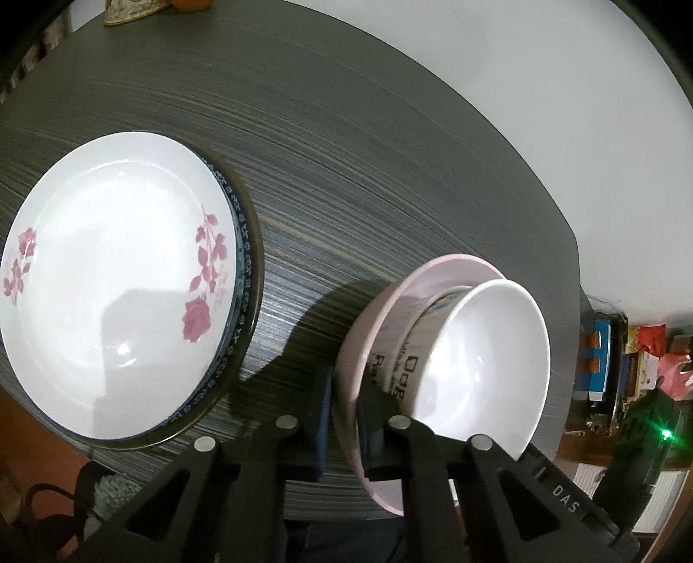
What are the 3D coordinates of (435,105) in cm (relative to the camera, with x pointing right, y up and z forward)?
(10.5, 22.3, 23.6)

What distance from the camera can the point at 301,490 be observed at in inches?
5.02

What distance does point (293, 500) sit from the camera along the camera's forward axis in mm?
124

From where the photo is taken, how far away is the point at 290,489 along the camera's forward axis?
12.5 cm

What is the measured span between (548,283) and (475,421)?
0.807 ft

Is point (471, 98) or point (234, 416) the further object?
point (471, 98)

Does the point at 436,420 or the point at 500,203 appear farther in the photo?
the point at 500,203

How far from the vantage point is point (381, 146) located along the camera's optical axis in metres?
0.187

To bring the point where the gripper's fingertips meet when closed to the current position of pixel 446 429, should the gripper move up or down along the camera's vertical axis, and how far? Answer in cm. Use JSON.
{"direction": "down", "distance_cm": 5.2}

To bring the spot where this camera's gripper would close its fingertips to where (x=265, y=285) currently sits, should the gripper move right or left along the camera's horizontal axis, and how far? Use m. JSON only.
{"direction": "left", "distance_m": 0.042}

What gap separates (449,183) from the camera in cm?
21.3

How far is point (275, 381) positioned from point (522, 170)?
1.413 feet

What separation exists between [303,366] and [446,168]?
21.2 cm

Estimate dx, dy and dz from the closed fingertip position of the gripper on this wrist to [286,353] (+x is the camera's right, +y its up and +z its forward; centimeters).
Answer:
(-3.0, 0.5, 0.7)

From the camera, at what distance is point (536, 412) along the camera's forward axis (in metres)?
0.126

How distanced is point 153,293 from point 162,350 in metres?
0.028

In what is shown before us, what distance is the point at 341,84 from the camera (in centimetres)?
18.4

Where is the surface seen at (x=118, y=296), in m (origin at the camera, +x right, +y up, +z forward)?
(-0.114, 0.001, 0.098)

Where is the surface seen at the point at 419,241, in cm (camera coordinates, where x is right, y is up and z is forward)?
(5.5, 4.1, 18.5)

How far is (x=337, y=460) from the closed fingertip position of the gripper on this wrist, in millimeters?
66

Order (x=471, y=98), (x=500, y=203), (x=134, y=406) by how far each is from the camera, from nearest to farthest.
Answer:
(x=134, y=406) → (x=500, y=203) → (x=471, y=98)

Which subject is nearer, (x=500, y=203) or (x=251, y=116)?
(x=251, y=116)

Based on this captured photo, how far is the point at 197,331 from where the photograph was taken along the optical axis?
0.113 m

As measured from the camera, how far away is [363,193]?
172 millimetres

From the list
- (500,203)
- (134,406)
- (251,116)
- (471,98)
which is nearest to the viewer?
(134,406)

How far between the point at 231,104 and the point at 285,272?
0.134m

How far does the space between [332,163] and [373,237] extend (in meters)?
0.060
